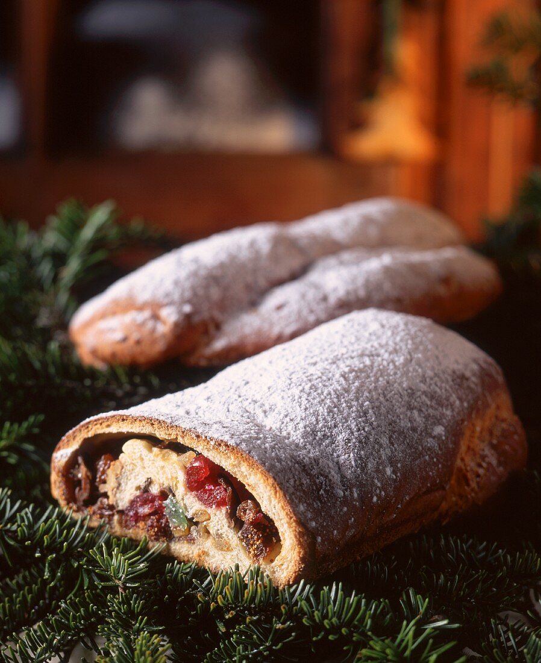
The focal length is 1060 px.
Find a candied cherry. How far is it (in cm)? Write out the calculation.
Position in the image: (208, 482)
Edge pixels: (193, 458), (222, 505)
Size in pixels = √((222 - 193)² + (505 - 458)²) = 55 px
Actual size ≈ 2.2 cm
Distance from the camera = focal length · actual size / size in pixels = 1060 · 2.2 / 55 = 42.4 cm
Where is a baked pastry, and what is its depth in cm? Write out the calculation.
Position in the image: (303, 448)
Edge pixels: (58, 498), (512, 408)
Size in pixels = √((512 - 58)² + (498 - 408)²) = 463 px
Actual size ≈ 19.1 cm
Distance from the camera = focal length · actual size / size in pixels = 1060 · 19.1 / 463 = 43.7 cm
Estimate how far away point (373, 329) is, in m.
0.491
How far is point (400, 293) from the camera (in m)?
0.584
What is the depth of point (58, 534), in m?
0.423
